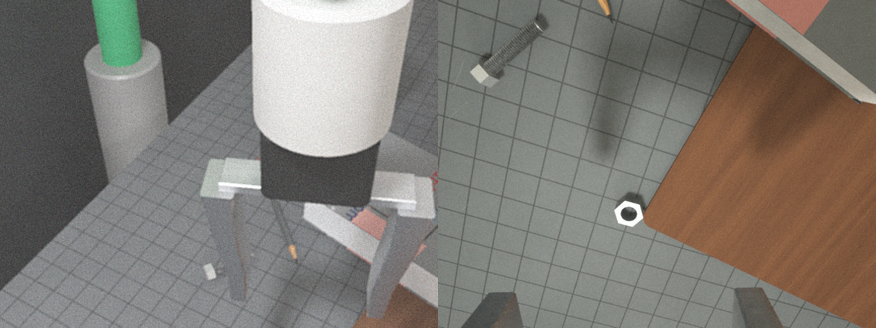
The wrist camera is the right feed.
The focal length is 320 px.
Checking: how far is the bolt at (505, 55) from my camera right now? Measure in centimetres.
16.7 centimetres

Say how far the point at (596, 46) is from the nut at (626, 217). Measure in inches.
4.1 inches

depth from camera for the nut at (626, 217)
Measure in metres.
0.205 metres

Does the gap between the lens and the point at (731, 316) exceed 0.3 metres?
No

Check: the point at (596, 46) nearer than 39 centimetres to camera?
Yes

